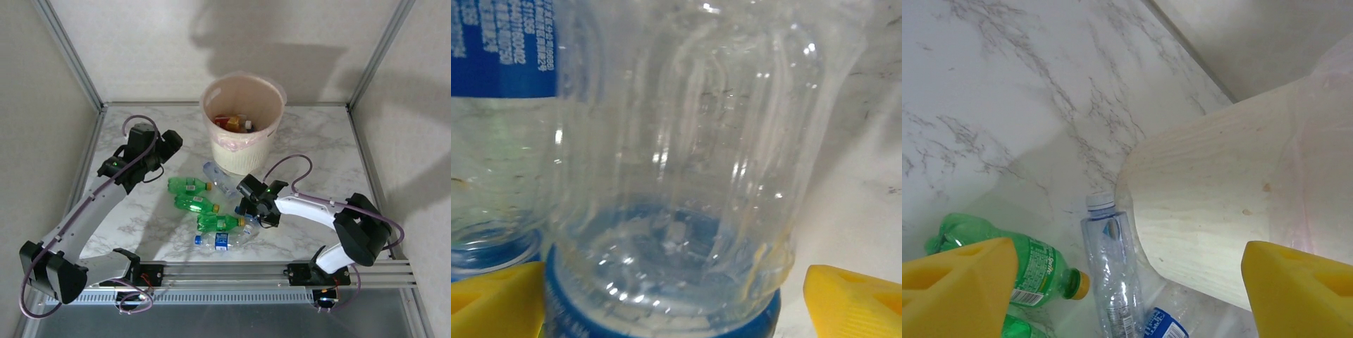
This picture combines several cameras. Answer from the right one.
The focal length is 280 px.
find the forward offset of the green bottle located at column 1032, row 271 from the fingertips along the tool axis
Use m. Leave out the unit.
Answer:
0.096
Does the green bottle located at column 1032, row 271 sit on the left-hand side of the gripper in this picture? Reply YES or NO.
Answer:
YES
